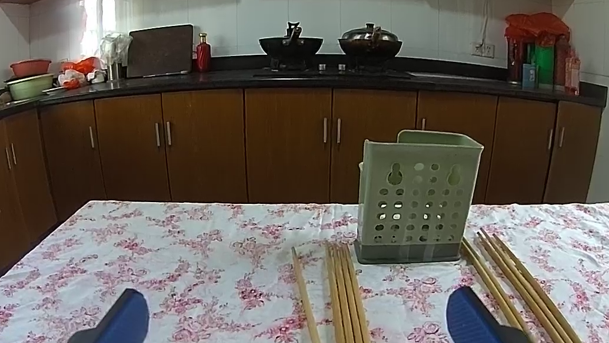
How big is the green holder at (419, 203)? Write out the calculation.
True size ≈ 15.8 cm
Edges: (413, 263), (424, 130)
Apparent size = sqrt((424 - 413)^2 + (263 - 130)^2) = 133 px
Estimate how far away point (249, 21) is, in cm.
192.5
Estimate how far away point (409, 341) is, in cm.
28.8
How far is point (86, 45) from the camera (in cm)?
196.1
